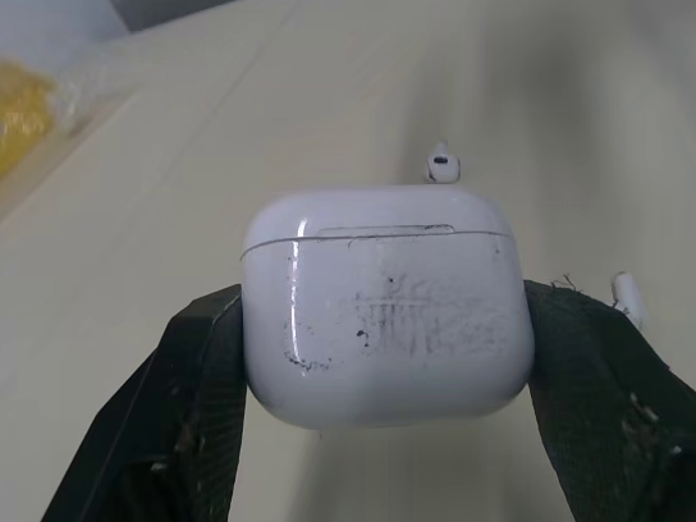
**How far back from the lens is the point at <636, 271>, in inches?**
6.5in

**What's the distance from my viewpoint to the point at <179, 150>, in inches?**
14.4in

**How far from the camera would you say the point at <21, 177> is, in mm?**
438mm

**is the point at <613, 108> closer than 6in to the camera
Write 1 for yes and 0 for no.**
0

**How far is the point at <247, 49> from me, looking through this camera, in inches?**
18.7in

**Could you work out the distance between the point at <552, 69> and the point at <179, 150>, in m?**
0.254m

